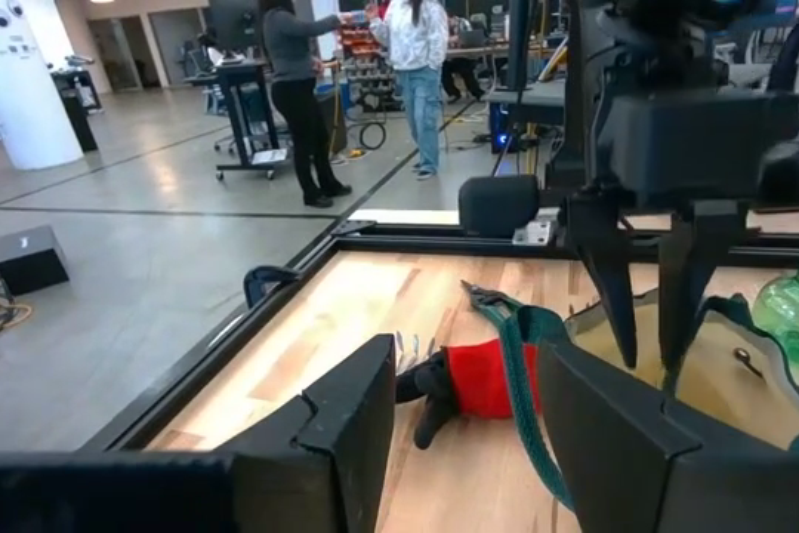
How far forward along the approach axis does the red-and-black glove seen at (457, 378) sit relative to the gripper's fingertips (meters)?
0.271 m more.
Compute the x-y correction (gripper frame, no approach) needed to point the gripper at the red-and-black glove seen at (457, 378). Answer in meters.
It's 0.019 m to the right and 0.179 m down.
